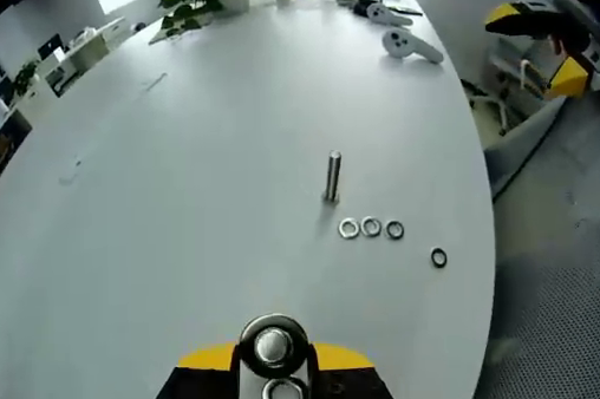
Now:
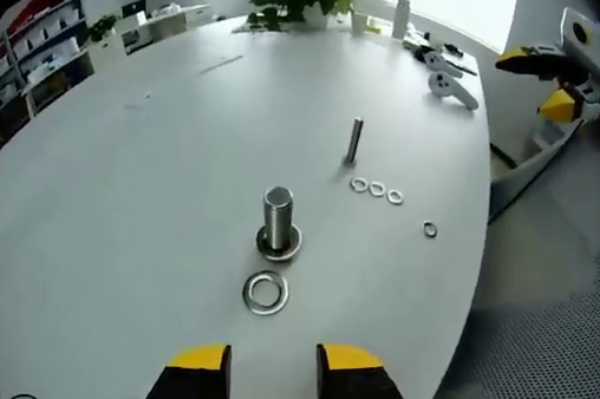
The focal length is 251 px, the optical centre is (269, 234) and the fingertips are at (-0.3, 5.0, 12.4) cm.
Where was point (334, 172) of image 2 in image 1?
[317, 217]
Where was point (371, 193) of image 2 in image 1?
[365, 233]
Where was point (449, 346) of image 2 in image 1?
[474, 371]
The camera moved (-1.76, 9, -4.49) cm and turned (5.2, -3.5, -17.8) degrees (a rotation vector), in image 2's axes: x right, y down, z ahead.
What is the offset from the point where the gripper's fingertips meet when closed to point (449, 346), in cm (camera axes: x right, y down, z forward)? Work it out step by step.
Same point in image 1: (474, 371)
Lens distortion: too large to triangulate
Depth by eye: about 15.7 cm
Right of the camera: about 15.3 cm
Down from the camera: about 9.6 cm
Offset = (right, down, depth) - fingertips = (15.3, 9.6, 15.7) - (-0.3, 5.0, 12.4) = (15.6, 4.6, 3.3) cm
Would closing now pinch that exact spot? no
